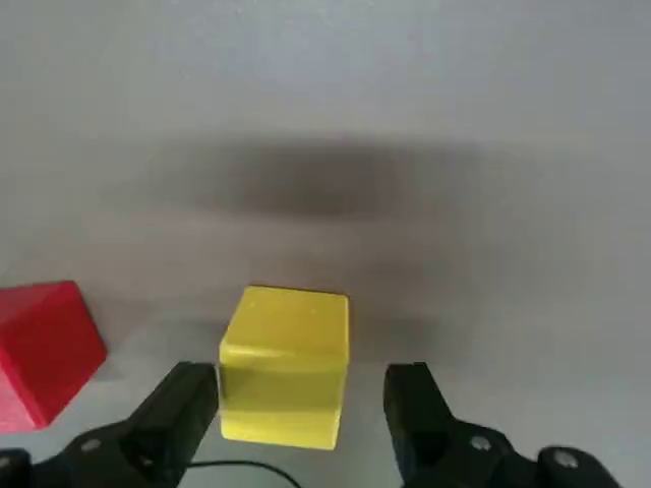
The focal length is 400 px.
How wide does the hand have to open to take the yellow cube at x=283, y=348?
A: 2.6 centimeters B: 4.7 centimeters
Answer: B
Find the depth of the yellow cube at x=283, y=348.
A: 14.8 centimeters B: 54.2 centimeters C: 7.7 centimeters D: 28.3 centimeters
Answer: A
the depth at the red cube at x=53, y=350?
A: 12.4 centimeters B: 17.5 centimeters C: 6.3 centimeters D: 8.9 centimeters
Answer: B
